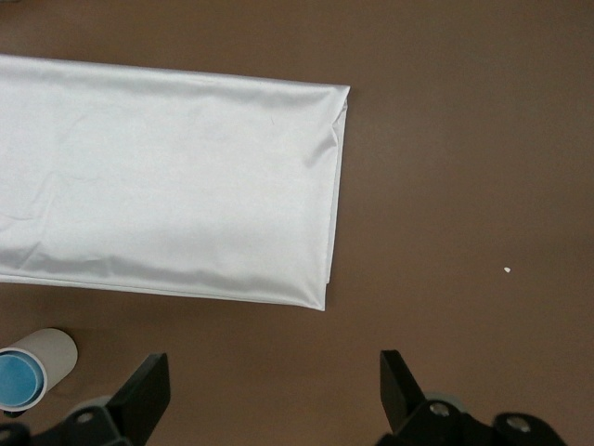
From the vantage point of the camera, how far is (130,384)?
0.122 metres

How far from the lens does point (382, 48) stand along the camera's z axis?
0.552 m

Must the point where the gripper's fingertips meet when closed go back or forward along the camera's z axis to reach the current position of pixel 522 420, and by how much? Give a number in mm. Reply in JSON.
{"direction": "back", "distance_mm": 69}

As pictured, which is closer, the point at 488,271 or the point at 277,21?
the point at 277,21

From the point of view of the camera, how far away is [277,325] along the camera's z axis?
1.943ft

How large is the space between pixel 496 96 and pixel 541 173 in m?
0.144

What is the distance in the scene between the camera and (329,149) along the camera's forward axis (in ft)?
1.821

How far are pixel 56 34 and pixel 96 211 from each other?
0.276 meters

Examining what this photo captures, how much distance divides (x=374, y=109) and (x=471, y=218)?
23.5 cm

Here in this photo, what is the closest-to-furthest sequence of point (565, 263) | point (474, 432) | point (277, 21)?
point (474, 432)
point (277, 21)
point (565, 263)

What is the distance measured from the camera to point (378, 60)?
55.3cm

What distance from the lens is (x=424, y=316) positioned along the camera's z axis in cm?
59.2

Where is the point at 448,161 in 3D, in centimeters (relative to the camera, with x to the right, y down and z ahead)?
(23.8, -10.1, 56.9)

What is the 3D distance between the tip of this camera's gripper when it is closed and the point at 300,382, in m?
0.484

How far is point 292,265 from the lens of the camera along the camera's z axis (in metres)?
0.576

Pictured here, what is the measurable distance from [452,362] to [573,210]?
317 mm

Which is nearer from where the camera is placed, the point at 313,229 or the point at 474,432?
the point at 474,432

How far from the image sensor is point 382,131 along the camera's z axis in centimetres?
56.4

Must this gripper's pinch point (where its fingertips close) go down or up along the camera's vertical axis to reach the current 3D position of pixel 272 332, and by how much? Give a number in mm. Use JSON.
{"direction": "down", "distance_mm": 118}

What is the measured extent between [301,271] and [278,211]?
0.103 m

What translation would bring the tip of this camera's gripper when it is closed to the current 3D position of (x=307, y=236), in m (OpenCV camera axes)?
(0.024, -0.041, 0.409)

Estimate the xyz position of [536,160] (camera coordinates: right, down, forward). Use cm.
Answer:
(38.0, -10.3, 56.9)

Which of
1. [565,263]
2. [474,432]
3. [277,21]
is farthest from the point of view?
[565,263]

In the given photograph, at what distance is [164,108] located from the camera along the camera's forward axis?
0.554 m

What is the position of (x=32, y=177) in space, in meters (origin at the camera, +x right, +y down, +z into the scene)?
(-0.421, -0.074, 0.563)

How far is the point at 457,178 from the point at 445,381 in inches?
13.36

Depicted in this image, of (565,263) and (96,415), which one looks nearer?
(96,415)
